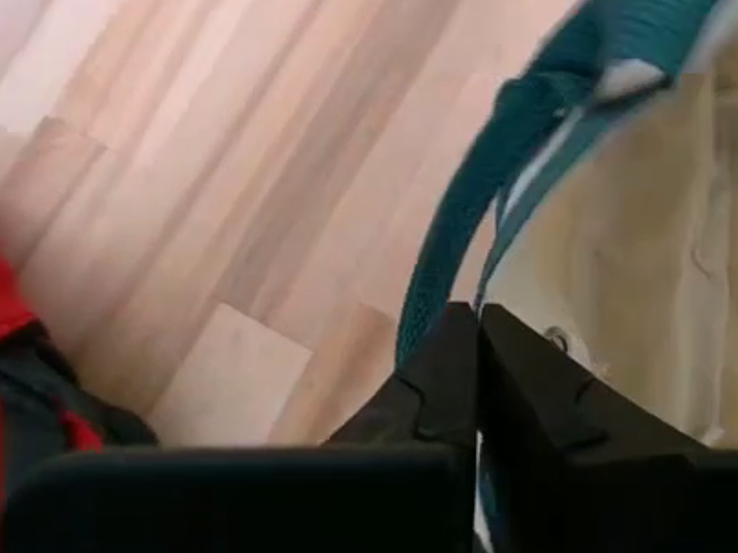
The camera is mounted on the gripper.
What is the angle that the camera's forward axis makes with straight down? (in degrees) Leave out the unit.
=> 1
